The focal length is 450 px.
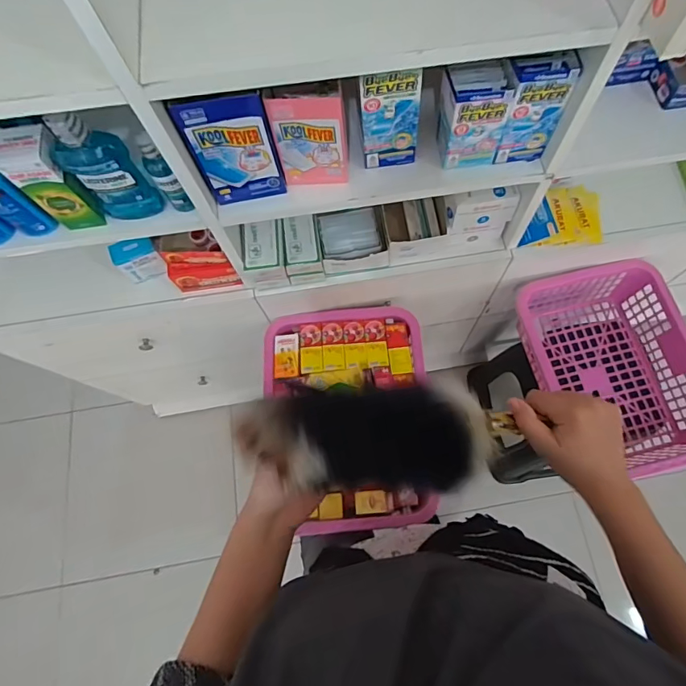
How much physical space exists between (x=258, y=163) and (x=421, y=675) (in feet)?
1.82

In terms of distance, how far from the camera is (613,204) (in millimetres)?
969

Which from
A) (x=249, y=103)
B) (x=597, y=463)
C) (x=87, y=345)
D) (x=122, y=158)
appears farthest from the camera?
(x=87, y=345)

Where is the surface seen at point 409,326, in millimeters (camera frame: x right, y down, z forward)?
(138, -34, 901)

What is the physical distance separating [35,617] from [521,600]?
151.7cm

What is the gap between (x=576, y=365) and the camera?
3.175 feet

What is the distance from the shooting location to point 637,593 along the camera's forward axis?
1.238 feet

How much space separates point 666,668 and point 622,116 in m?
0.99

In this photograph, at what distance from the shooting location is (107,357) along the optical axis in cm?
114.3

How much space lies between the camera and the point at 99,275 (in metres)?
1.03

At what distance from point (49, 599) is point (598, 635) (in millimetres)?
1526

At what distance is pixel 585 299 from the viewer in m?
0.99

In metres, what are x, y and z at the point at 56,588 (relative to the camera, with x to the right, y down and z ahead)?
(-0.778, 0.671, 1.330)

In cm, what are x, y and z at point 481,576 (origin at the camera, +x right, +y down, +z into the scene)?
(9.5, 16.0, 30.4)

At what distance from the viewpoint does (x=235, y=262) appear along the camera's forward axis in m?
0.74

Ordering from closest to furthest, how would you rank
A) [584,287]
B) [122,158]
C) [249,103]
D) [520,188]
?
[249,103] → [122,158] → [520,188] → [584,287]

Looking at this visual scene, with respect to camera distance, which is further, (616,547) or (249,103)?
(249,103)

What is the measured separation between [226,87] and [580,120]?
1.380 ft

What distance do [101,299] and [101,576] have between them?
0.81 metres

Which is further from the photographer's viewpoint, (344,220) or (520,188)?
(344,220)

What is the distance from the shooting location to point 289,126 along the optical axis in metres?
0.55

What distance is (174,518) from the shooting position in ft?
4.45

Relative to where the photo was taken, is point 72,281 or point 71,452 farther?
point 71,452
